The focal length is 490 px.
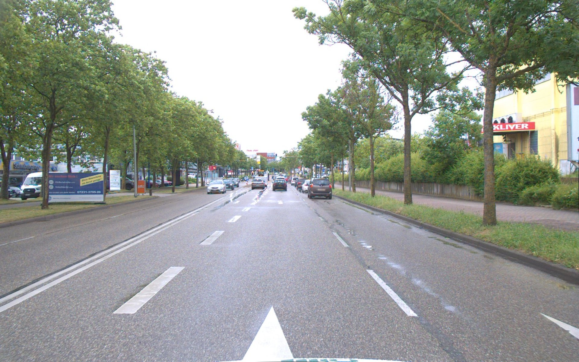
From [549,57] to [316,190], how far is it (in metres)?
26.8

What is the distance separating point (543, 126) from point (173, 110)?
31.8 metres

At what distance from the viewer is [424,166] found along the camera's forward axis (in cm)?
3828

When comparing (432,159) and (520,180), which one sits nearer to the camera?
(520,180)

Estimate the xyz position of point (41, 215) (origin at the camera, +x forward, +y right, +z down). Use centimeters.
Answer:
(2243, -1164, 165)

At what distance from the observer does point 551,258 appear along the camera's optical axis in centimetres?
896

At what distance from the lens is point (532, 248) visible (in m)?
9.93

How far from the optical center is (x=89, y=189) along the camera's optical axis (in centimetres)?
3130

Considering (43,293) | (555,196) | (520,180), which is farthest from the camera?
(520,180)

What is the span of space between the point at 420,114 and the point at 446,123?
41.6 ft

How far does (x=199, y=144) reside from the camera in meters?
64.4

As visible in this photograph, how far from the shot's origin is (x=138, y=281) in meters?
7.34

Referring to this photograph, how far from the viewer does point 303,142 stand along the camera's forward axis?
72825mm

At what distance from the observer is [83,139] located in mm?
45700

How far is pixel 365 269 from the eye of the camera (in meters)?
8.48

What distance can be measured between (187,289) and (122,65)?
23.5 metres

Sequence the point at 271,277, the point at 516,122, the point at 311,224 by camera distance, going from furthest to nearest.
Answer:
1. the point at 516,122
2. the point at 311,224
3. the point at 271,277

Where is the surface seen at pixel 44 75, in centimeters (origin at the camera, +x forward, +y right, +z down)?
(2312, -1185, -464)

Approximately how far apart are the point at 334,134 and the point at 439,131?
989cm

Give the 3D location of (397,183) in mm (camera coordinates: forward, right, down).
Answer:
(48616, 10352, 525)

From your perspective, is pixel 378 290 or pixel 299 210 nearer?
pixel 378 290

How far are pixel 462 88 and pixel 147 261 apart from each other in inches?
673

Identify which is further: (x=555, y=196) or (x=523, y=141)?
(x=523, y=141)
